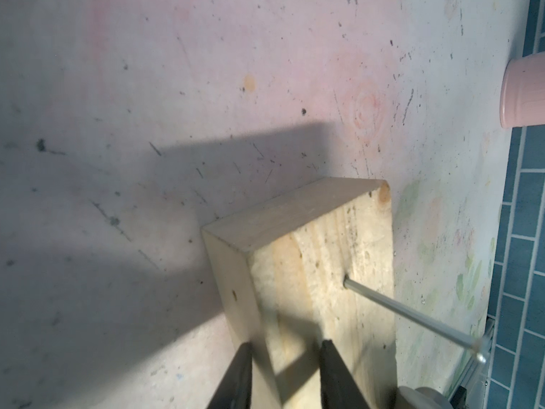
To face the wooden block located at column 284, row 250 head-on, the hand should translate 0 mm to the left and 44 mm up.
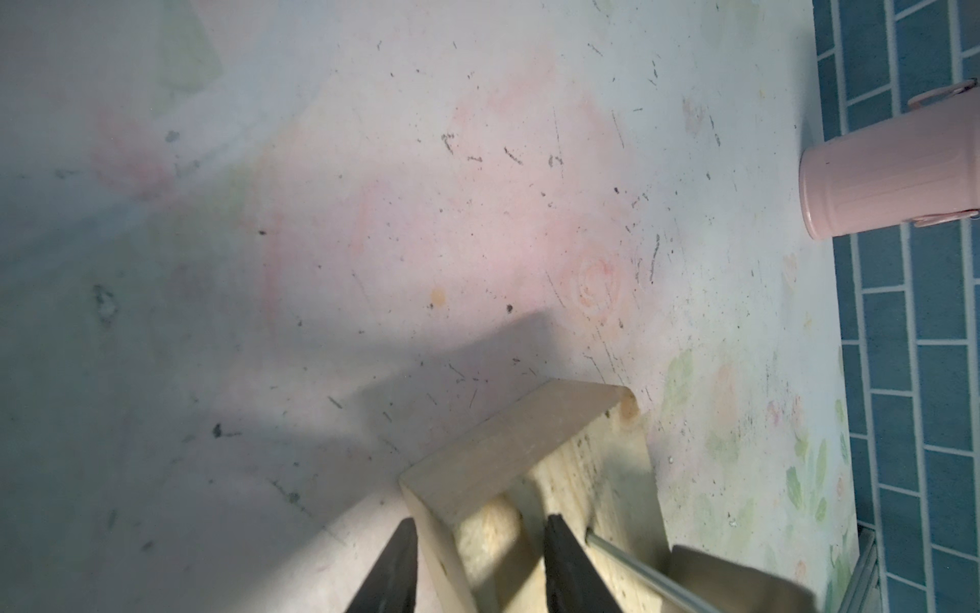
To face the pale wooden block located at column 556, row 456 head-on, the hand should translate 22 mm to the right and 14 mm up.
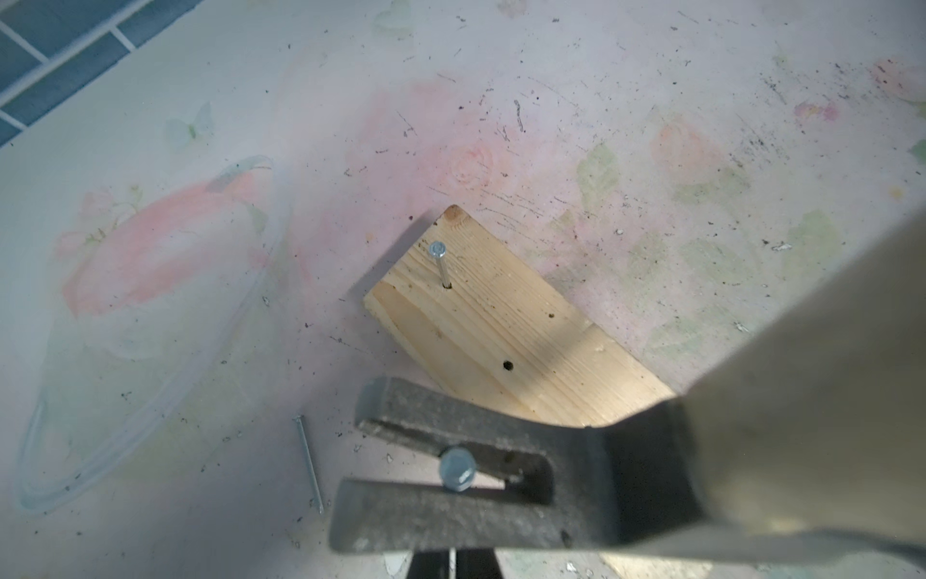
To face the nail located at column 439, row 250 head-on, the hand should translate 8 mm to the left and 34 mm up.
